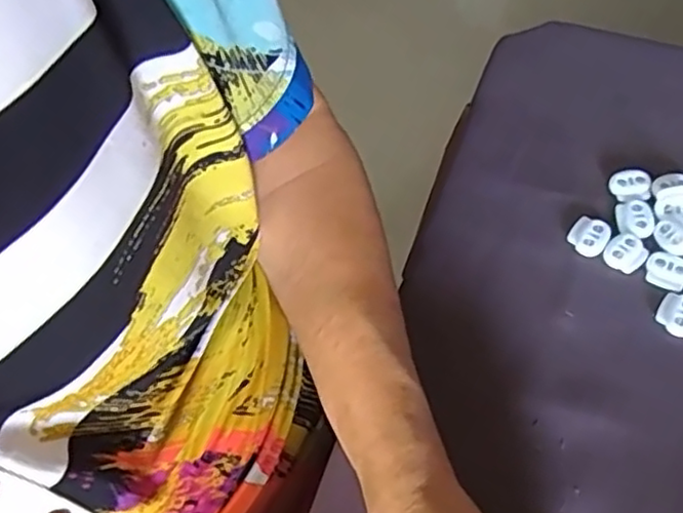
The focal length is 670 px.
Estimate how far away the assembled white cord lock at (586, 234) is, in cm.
34.8
